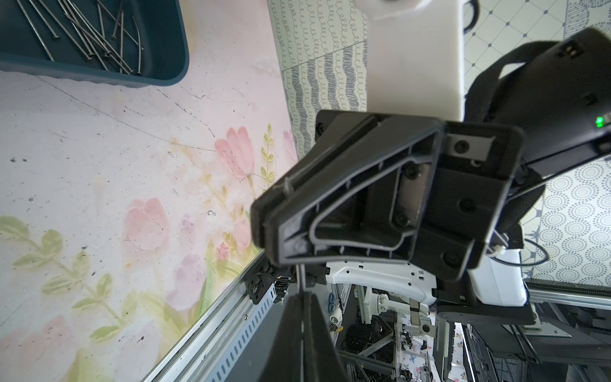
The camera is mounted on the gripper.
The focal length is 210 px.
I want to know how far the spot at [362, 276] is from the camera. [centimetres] 40.4cm
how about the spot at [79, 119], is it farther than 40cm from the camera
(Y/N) N
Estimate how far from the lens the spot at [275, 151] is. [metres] 0.567m
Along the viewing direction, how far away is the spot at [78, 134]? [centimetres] 22.8cm
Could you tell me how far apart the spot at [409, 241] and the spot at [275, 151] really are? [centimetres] 49.5cm
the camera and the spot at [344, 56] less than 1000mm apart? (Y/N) Y
